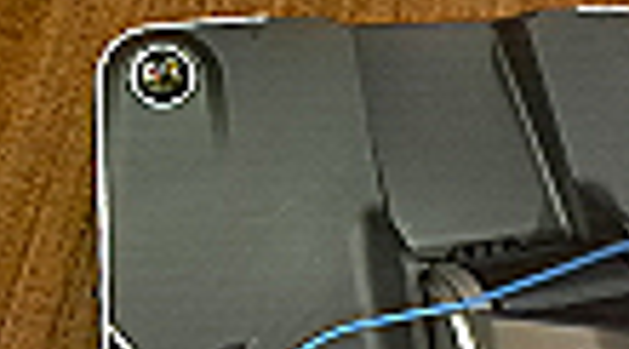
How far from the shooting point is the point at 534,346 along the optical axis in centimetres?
31.5

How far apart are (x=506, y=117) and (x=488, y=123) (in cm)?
2.1

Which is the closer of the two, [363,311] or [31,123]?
[363,311]

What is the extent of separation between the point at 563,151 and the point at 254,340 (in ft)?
1.104

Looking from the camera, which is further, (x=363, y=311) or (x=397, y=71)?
(x=397, y=71)

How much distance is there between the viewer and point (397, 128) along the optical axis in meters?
0.498

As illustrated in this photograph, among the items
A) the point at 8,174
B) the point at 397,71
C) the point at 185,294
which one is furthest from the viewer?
the point at 8,174

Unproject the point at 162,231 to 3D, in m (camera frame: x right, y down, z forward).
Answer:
(-0.120, 0.045, 0.419)

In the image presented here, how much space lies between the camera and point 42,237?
0.670m

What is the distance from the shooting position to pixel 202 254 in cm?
41.9

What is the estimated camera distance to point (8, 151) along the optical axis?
2.214ft

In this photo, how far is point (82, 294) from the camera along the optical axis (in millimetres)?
668

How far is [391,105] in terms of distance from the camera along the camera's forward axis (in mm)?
503

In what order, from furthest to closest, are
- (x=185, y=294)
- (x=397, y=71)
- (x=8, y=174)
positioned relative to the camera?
1. (x=8, y=174)
2. (x=397, y=71)
3. (x=185, y=294)

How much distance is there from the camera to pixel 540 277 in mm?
362

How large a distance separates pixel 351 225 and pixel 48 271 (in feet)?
1.440

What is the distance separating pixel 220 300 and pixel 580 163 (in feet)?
1.172

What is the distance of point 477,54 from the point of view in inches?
20.92

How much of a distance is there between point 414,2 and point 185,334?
0.623 meters

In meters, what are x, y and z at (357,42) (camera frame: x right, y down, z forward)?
(0.043, -0.132, 0.511)

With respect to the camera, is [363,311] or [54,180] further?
[54,180]

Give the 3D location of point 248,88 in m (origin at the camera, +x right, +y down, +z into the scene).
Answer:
(-0.057, -0.075, 0.449)

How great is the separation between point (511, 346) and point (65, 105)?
0.613m
